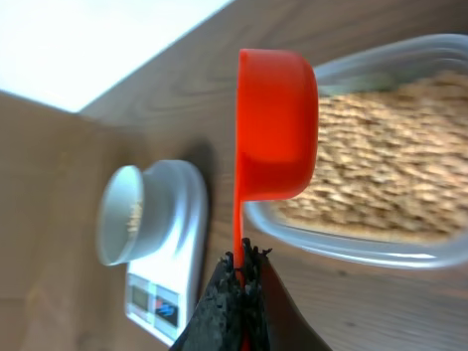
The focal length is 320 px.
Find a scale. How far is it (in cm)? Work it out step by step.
Position in the image: (162, 255)
Endpoints: (144, 327), (157, 163)
Size in the image = sqrt((157 - 144)**2 + (327 - 163)**2) = 165 px
Real size ~ 21.9 cm
Depth = focal length * real size / size in the image = 320 * 21.9 / 165 = 42.5 cm
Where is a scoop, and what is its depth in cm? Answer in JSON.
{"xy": [276, 90], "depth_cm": 10.5}
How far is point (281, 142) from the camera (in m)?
0.10
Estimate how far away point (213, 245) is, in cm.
37.9
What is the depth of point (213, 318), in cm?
6.7
